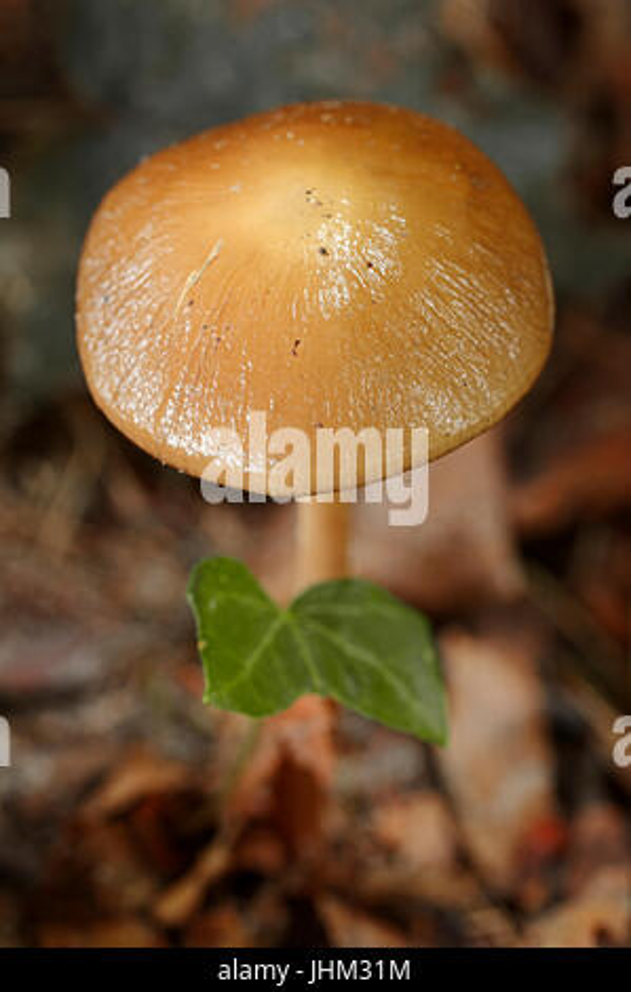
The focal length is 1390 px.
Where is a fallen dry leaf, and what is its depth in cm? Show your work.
Position in the image: (499, 754)
Endpoints: (486, 636), (513, 893)
Apparent size = √((513 - 486)² + (893 - 636)²) = 258 px
Actual size ≈ 4.4 cm
Depth = focal length × actual size / apparent size = 1390 × 4.4 / 258 = 23.7 cm
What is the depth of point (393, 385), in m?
0.17
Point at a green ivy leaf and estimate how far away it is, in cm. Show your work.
Position in the image: (315, 649)
Endpoints: (195, 615), (442, 684)
Apparent size = √((442 - 195)² + (684 - 615)²) = 256 px
Actual size ≈ 3.6 cm
Depth = focal length × actual size / apparent size = 1390 × 3.6 / 256 = 19.5 cm
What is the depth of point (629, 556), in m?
0.28
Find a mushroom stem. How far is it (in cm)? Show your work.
Position in the image: (321, 543)
Endpoints: (315, 581), (326, 503)
Apparent size = √((326 - 315)² + (581 - 503)²) = 79 px
Actual size ≈ 1.2 cm
Depth = focal length × actual size / apparent size = 1390 × 1.2 / 79 = 21.1 cm
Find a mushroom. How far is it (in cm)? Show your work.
Position in the image: (313, 292)
Endpoints: (81, 321), (545, 266)
Apparent size = √((545 - 81)² + (321 - 266)²) = 467 px
Actual size ≈ 5.8 cm
Depth = focal length × actual size / apparent size = 1390 × 5.8 / 467 = 17.3 cm
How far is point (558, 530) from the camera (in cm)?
27.9
